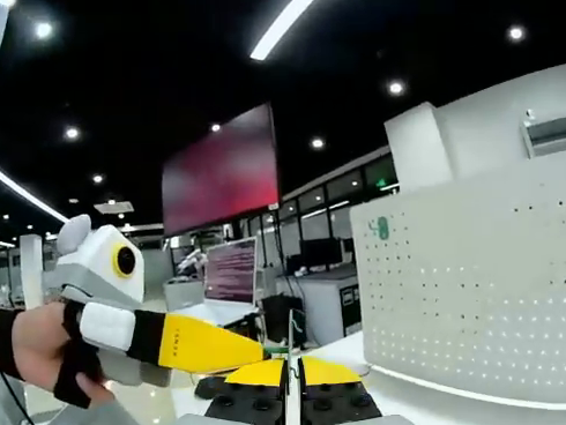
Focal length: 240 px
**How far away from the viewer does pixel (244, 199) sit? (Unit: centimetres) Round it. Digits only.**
74

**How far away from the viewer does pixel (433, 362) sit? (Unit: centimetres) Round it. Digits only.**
31

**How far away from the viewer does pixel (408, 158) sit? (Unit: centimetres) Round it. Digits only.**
259

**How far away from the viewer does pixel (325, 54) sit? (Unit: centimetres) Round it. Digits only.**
208

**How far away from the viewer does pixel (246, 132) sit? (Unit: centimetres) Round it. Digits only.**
76

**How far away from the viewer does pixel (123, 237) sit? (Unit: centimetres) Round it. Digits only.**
17

